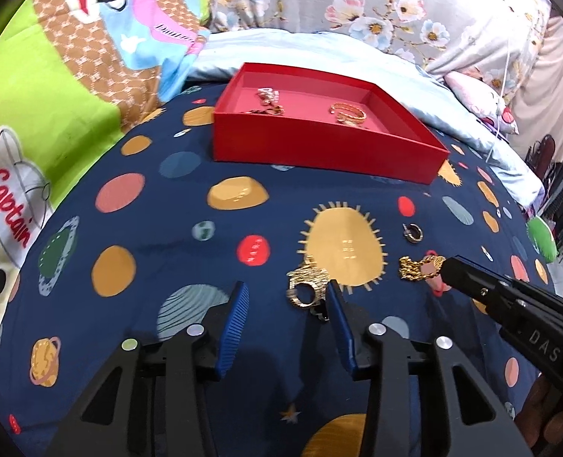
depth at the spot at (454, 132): 37.9 centimetres.
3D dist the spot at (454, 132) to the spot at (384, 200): 40.6 centimetres.
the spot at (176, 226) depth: 14.9 centimetres.
